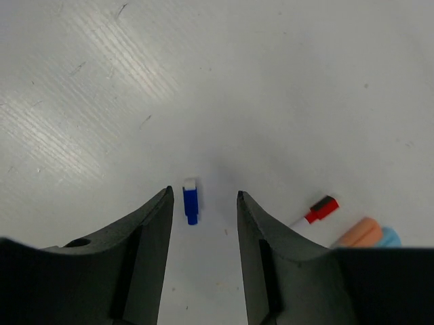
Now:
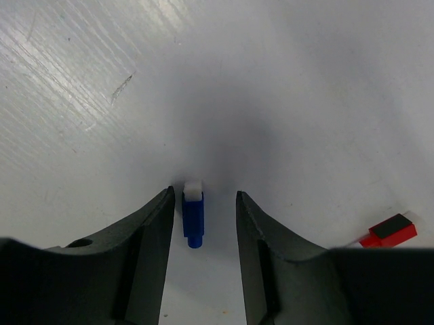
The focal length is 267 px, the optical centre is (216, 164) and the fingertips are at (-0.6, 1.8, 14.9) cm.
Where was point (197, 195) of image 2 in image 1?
[193, 186]
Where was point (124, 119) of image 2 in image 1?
[144, 141]
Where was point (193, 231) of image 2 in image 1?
[191, 211]
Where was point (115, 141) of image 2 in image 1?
[135, 155]
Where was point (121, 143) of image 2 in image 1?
[139, 156]
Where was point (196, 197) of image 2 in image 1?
[192, 187]
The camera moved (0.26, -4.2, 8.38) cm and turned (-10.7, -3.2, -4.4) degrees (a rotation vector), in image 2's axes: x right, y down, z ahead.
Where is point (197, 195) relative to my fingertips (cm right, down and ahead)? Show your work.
Match in image 1: (193, 186)
Lens distortion: small
Corrected for the turn = (193, 186) rotated by (10.7, 3.2, 4.4) degrees = (208, 135)
Shift in y = 135 - 195 = -60 px
Pixels from centre = 135 - 164 = -29 px
Depth = (focal length · move down - pixels from centre · move ahead) / shift = (267 · (-4.2) - (-29) · 8.38) / (-60) = (-1121.4 - (-243.02)) / (-60) = -878.38 / (-60) = 14.6 cm
Right of the camera = (x - centre x) · depth / focal length = (197 - 216) · 14.6 / 267 = -1.0 cm
Down from the camera = (y - centre y) · depth / focal length = (195 - 164) · 14.6 / 267 = 1.7 cm
Offset = (right, down, depth) - fingertips = (-1.0, 1.7, 14.6) - (-0.6, 1.8, 14.9) = (-0.4, -0.1, -0.3) cm
Is that point where the fingertips would close? yes
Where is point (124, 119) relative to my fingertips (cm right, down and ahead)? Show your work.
Match in image 1: (144, 141)
Lens distortion: small
Corrected for the turn = (144, 141) rotated by (10.7, 3.2, 4.4) degrees = (161, 85)
Shift in x = 161 - 124 = 37 px
Pixels from centre = 161 - 216 = -55 px
Depth = (focal length · move right - pixels from centre · move ahead) / shift = (267 · 0.26 - (-55) · 8.38) / 37 = (69.42 - (-460.9)) / 37 = 530.32 / 37 = 14.3 cm
Right of the camera = (x - centre x) · depth / focal length = (124 - 216) · 14.3 / 267 = -4.9 cm
Down from the camera = (y - centre y) · depth / focal length = (119 - 164) · 14.3 / 267 = -2.4 cm
Offset = (right, down, depth) - fingertips = (-4.9, -2.4, 14.3) - (-0.6, 1.8, 14.9) = (-4.3, -4.2, -0.6) cm
Is that point where the fingertips would close? no
